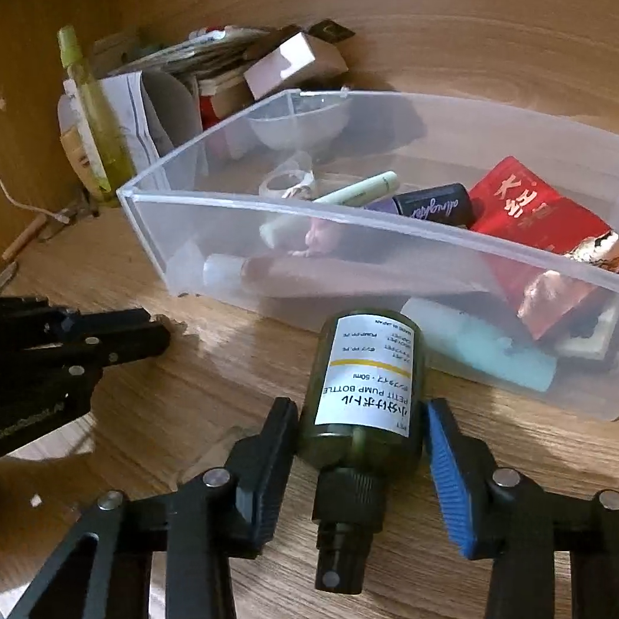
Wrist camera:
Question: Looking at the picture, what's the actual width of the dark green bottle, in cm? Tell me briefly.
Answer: My estimate is 3.6 centimeters.

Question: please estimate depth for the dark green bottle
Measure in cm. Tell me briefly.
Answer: It's roughly 10.2 centimeters from the lens.

